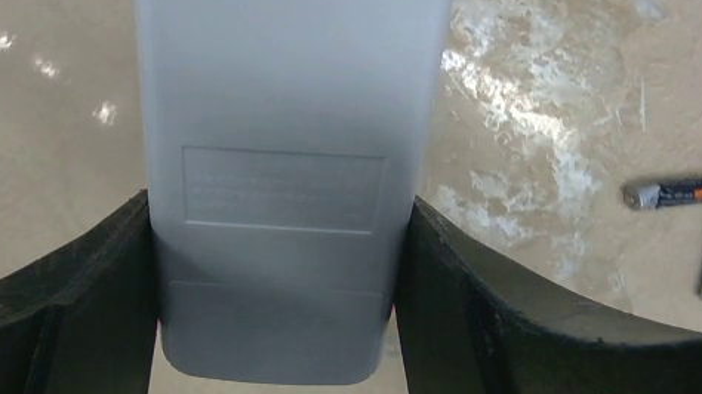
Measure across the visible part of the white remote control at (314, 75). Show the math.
Physical size ~ 5.1 cm
Edges: (142, 75), (437, 75)
Size in the image = 437 - 142 = 295 px
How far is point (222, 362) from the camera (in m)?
0.13
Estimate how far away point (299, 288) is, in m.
0.12
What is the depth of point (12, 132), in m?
0.23
